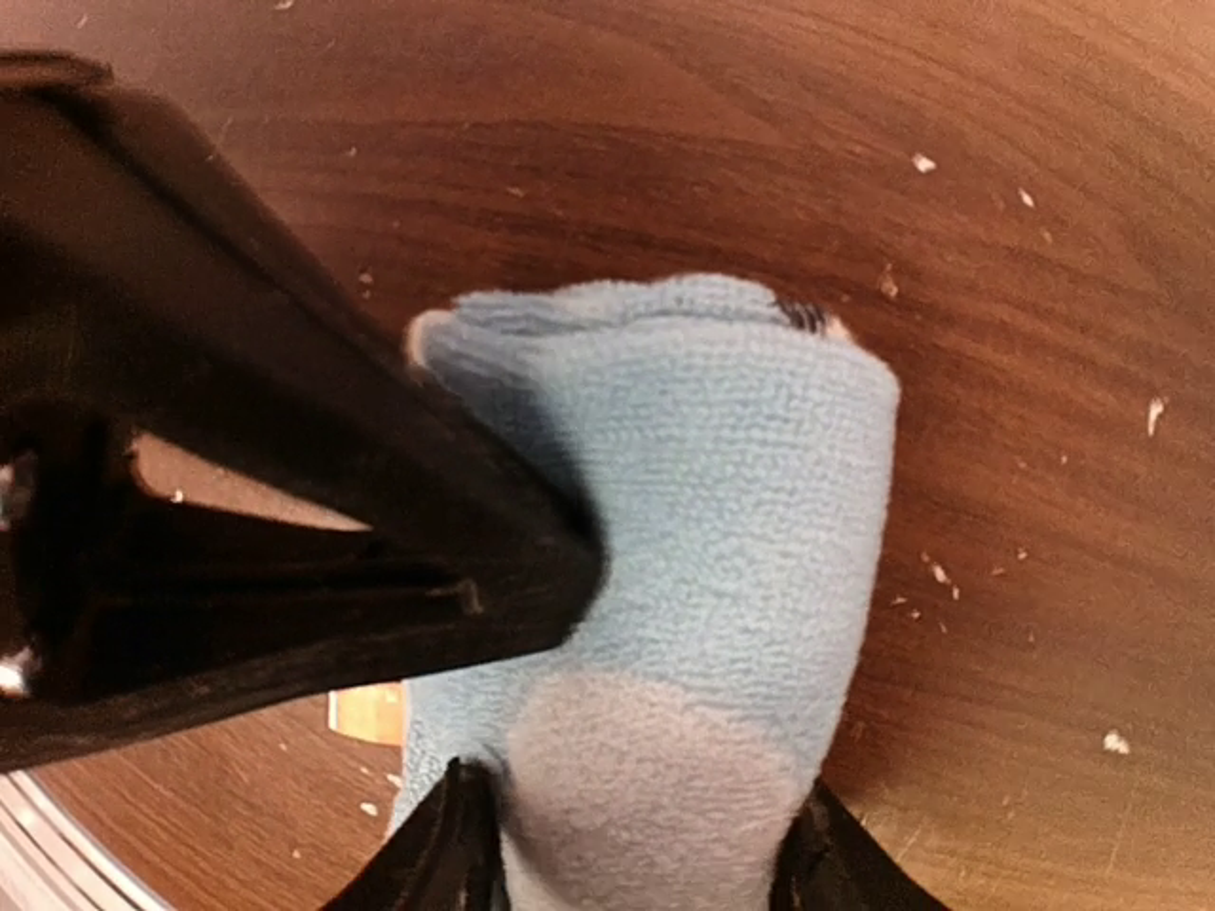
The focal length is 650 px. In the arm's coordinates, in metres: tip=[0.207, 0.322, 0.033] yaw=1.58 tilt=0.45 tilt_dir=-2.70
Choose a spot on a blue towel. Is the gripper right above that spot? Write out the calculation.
Blue towel: pixel (655, 748)
Going straight down, the gripper lands at: (627, 796)
Error right in the picture ~ 0.008 m
Error up in the picture ~ 0.019 m
Picture right, in the arm's axes = (cos(yaw), sin(yaw)) = (cos(1.58), sin(1.58)) = (-0.009, 1.000)
Picture up, in the arm's axes = (-sin(yaw), cos(yaw)) = (-1.000, -0.009)
Move = error right * picture right + error up * picture up = 0.008 * (-0.009, 1.000) + 0.019 * (-1.000, -0.009) = (-0.019, 0.008) m
New position = tip + move = (0.207, 0.322) + (-0.019, 0.008) = (0.188, 0.330) m
Length of the move = sqrt((-0.019)**2 + 0.008**2) = 0.021 m
Lined up (within 0.02 m)? 0.021 >= 0.02, so no
